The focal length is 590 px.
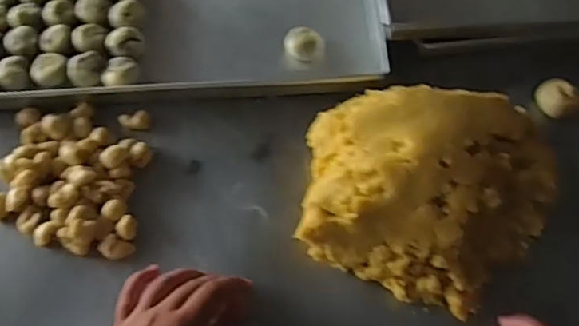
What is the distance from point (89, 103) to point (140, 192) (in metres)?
0.118

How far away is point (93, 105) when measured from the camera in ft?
2.026

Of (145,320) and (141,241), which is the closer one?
(145,320)

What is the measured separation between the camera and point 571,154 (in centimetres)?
58.9

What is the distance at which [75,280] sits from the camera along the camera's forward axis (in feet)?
1.777

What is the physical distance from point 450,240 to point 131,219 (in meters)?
0.289

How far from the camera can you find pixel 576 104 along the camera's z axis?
1.951 ft

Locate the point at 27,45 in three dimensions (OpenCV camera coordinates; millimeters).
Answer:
(-296, -133, 648)

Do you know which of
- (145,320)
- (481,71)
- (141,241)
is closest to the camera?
(145,320)

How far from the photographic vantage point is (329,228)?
51.8cm

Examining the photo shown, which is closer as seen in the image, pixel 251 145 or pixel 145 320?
pixel 145 320

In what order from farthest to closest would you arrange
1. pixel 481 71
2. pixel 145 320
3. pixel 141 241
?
pixel 481 71
pixel 141 241
pixel 145 320

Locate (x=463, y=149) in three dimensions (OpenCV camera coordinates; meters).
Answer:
(0.143, -0.012, 0.496)

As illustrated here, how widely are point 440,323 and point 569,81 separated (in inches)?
10.80

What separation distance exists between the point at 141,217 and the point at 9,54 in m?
0.256

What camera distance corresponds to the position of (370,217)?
1.639 ft

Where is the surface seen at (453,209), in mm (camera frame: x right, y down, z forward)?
(132, 37, 490)

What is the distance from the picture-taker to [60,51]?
642mm

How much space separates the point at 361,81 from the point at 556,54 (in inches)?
7.61

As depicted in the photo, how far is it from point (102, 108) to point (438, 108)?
0.343m

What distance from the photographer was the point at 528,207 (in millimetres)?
530

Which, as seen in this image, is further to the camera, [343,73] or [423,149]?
[343,73]

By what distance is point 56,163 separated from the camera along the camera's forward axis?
584 millimetres
